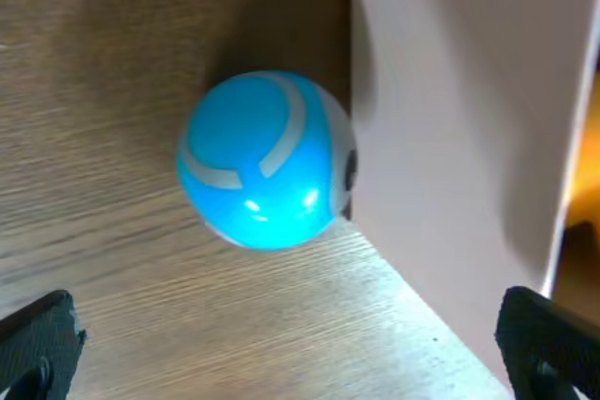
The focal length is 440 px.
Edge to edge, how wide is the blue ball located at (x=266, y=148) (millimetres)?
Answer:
54mm
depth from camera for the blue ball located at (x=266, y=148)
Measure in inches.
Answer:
5.0in
